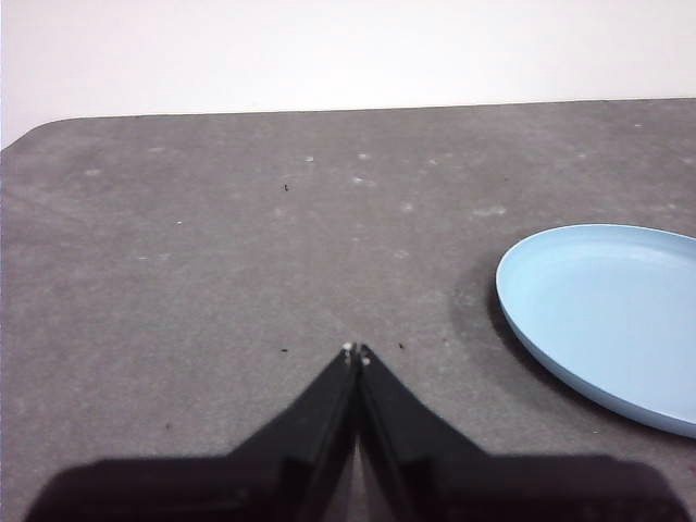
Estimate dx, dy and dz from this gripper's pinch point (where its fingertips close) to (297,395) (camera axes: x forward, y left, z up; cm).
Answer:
(15.3, 3.4, -4.5)

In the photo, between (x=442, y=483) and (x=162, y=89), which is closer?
(x=442, y=483)

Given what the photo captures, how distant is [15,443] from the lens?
25.0 cm

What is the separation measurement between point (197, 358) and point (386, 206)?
24.7 centimetres

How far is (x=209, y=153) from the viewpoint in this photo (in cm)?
59.8

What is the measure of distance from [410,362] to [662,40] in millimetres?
749

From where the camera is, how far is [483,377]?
0.947ft

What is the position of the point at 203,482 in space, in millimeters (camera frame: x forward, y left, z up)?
(54, 17, -24)

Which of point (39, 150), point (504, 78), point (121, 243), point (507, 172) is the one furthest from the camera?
point (504, 78)

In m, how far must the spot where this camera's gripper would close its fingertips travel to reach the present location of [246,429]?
0.157

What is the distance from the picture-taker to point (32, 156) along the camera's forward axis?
590 millimetres

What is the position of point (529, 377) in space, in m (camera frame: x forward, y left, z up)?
(0.289, -0.101, -0.068)

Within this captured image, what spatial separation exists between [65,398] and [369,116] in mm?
564

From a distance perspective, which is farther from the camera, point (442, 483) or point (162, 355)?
point (162, 355)

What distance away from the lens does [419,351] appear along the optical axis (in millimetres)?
307

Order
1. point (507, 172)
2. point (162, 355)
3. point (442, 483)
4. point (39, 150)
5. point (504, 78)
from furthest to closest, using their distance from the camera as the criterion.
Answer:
point (504, 78) > point (39, 150) > point (507, 172) > point (162, 355) > point (442, 483)

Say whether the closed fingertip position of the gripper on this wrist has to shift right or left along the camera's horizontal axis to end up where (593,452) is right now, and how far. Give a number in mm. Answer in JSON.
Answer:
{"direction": "right", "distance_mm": 116}

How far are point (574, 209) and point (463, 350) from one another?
0.245 m

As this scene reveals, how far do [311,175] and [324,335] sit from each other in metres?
0.268

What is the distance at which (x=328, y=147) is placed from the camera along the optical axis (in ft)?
2.029

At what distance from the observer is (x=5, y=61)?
2.188 ft

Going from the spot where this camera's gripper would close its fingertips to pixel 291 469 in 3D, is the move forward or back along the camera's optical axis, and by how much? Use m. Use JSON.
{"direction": "back", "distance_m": 0.062}

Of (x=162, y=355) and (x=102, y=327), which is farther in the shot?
(x=102, y=327)

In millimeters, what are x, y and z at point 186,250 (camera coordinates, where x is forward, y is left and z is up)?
(406, 139, 9)

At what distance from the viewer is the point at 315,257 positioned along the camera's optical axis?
39.9cm

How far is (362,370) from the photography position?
0.113 metres

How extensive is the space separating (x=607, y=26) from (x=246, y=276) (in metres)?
0.685
